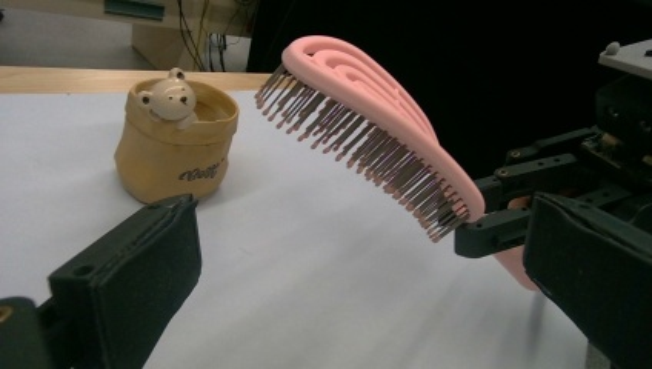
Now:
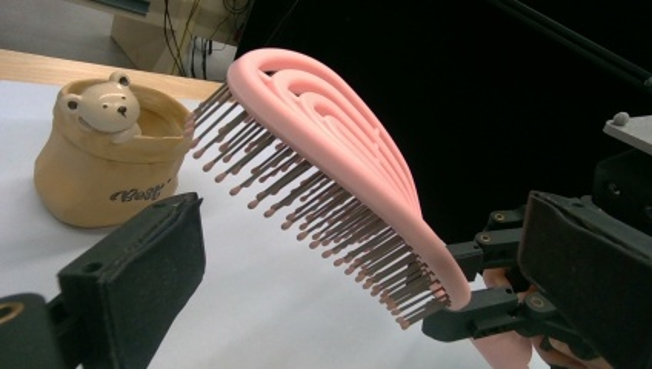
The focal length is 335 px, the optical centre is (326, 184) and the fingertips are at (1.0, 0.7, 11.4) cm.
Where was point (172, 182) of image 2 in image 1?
[225, 160]
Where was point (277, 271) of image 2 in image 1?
[325, 227]
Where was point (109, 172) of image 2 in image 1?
[176, 156]
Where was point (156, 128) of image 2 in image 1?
[205, 115]
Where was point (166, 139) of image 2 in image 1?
[218, 122]
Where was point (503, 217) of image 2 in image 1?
[519, 154]
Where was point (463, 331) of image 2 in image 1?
[489, 246]
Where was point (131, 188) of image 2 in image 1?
[194, 168]
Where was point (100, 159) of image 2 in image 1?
[168, 144]
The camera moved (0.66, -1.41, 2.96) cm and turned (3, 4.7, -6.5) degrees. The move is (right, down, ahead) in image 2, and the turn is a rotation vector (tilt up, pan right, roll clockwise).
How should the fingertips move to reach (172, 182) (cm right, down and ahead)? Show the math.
Match in image 1: (225, 160)
Lens distortion: small
With the camera's turn undone = (225, 160) rotated by (-3, -4.7, 6.5) degrees = (197, 164)
Shift in x = 197 - 172 = 25 px
Pixels from centre = 197 - 326 = -129 px
Depth = (focal length × move right - pixels from centre × move ahead) / shift = (335 × 0.66 - (-129) × 2.96) / 25 = (221.1 - (-381.84)) / 25 = 602.94 / 25 = 24.1 cm
Right of the camera = (x - centre x) × depth / focal length = (172 - 326) × 24.1 / 335 = -11.1 cm
Down from the camera = (y - centre y) × depth / focal length = (182 - 184) × 24.1 / 335 = -0.1 cm
From the fingertips = (right, down, depth) - fingertips = (-11.1, -0.1, 24.1) - (1.0, 0.7, 11.4) = (-12.1, -0.8, 12.7) cm
Is that point where the fingertips would close? no
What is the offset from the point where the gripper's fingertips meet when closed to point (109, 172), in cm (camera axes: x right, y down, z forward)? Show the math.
Match in image 1: (176, 156)
Lens distortion: small
With the camera's turn undone = (176, 156) rotated by (-3, -4.7, 6.5) degrees = (146, 154)
Shift in x = 146 - 109 = 37 px
Pixels from centre = 146 - 326 = -180 px
Depth = (focal length × move right - pixels from centre × move ahead) / shift = (335 × 0.66 - (-180) × 2.96) / 37 = (221.1 - (-532.8)) / 37 = 753.9 / 37 = 20.4 cm
Right of the camera = (x - centre x) × depth / focal length = (109 - 326) × 20.4 / 335 = -13.2 cm
Down from the camera = (y - centre y) × depth / focal length = (172 - 184) × 20.4 / 335 = -0.7 cm
From the fingertips = (right, down, depth) - fingertips = (-13.2, -0.7, 20.4) - (1.0, 0.7, 11.4) = (-14.2, -1.4, 9.0) cm
Is that point where the fingertips would close? no
